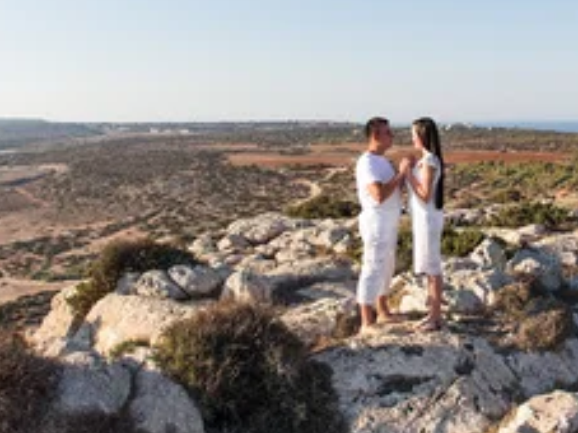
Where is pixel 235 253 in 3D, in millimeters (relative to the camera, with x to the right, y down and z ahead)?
(-1199, 855, 19179)

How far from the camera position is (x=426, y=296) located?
9849mm

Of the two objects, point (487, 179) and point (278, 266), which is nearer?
point (278, 266)

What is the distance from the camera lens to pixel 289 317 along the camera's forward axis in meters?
10.5

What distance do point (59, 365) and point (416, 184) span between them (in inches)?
162

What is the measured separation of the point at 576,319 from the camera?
10.1m

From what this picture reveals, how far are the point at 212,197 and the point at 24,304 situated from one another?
28067mm

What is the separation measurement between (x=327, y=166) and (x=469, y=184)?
27.5 meters

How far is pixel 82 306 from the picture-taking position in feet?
39.5

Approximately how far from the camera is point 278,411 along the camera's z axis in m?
8.15

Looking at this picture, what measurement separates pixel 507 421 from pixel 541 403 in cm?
38

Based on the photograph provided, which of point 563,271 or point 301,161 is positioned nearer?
point 563,271

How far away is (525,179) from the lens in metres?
45.9

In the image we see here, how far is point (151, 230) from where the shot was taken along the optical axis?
4069 centimetres

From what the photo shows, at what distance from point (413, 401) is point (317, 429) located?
1.01 metres

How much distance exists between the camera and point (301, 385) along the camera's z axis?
826cm

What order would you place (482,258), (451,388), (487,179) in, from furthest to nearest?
(487,179) > (482,258) > (451,388)

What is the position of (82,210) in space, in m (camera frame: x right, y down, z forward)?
(-13.56, -0.63, 54.26)

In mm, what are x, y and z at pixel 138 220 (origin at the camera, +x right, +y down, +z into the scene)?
(-8520, 73, 46720)

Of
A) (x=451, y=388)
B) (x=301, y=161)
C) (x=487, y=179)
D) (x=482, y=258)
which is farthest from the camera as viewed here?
(x=301, y=161)

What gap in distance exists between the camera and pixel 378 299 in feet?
30.4

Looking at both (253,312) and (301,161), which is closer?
(253,312)

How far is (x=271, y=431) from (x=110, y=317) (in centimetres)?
335
